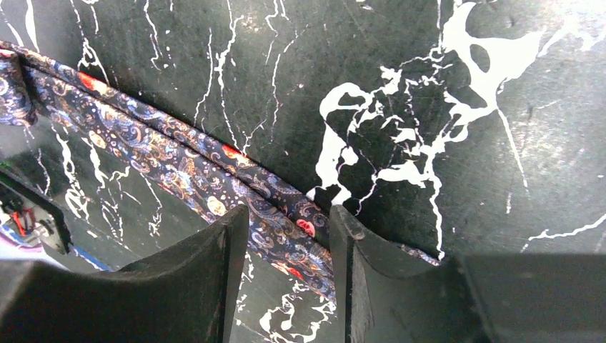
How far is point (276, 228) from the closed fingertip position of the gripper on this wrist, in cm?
1.6

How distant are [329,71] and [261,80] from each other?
1.25 inches

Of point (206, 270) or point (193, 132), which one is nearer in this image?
point (206, 270)

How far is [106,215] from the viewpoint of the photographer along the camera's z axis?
26.0 centimetres

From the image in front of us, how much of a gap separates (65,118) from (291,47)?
169 millimetres

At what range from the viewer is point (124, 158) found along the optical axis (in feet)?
0.624

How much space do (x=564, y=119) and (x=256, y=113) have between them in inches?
4.50

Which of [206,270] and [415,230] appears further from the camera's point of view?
[415,230]

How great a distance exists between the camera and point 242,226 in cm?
13.5

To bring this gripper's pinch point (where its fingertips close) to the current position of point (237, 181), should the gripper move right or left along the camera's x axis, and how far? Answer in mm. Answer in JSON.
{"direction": "left", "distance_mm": 26}

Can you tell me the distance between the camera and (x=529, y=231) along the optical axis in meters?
0.117

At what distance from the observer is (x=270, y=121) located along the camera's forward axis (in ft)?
0.468

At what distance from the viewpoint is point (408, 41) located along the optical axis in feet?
0.339

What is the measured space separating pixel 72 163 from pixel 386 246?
0.256 meters

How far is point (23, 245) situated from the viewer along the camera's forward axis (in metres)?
0.404

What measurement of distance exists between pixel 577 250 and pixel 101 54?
238mm

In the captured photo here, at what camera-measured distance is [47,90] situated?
0.188m

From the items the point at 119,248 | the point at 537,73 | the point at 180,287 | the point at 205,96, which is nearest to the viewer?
the point at 180,287

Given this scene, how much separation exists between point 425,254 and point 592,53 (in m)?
0.093

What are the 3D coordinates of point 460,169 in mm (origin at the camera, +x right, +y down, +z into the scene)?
(59, -2, 117)

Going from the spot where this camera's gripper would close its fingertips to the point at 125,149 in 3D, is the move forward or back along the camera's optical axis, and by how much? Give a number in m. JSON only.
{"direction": "forward", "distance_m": 0.035}

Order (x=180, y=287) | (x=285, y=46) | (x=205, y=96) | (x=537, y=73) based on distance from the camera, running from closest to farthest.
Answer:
(x=180, y=287) < (x=537, y=73) < (x=285, y=46) < (x=205, y=96)

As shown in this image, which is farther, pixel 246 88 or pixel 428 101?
pixel 246 88

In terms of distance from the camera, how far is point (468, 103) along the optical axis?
0.344 ft

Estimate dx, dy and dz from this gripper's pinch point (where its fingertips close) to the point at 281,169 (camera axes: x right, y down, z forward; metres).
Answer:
(-0.003, -0.020, 0.005)

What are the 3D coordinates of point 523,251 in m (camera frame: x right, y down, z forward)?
(0.087, 0.030, 0.122)

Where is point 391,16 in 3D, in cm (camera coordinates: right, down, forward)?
(2.9, -5.2, 10.2)
